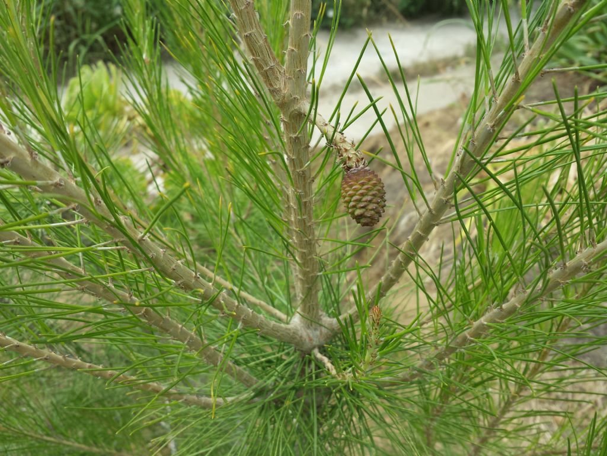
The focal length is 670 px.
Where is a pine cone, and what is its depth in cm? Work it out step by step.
Location: (363, 196)
Opposite edges: (357, 168), (371, 225)
Span in the image = sqrt((371 - 357)^2 + (225 - 168)^2) = 59 px
True span: about 3.1 cm
Depth = focal length * true span / span in the image = 670 * 3.1 / 59 = 35.2 cm
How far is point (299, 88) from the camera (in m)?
0.369
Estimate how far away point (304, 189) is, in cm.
40.3
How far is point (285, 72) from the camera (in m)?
0.367
